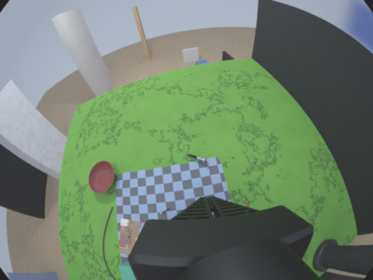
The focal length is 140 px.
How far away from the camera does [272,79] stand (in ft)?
1.514

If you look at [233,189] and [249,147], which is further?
[249,147]

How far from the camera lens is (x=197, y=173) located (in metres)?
0.310

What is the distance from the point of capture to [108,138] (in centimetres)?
39.3

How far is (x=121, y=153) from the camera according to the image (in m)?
0.361

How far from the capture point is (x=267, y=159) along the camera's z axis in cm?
30.4

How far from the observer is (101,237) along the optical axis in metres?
0.242

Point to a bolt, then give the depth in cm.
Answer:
(198, 158), 31.6 cm

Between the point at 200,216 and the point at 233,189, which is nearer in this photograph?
the point at 200,216

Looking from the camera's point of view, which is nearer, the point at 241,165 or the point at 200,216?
the point at 200,216

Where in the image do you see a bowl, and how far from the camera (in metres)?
[101,177], 0.323 metres

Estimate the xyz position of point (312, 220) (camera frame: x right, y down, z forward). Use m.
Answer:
(0.305, 0.196, 0.201)

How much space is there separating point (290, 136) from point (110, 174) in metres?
0.510

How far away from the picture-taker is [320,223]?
190mm

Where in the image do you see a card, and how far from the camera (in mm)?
(128, 234), 246 mm

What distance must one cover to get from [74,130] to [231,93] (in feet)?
2.029

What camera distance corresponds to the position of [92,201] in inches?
11.49

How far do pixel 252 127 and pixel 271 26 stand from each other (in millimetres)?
429

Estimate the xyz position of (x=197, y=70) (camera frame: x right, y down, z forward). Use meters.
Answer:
(0.044, -0.285, 0.525)

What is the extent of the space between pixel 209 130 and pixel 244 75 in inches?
12.04
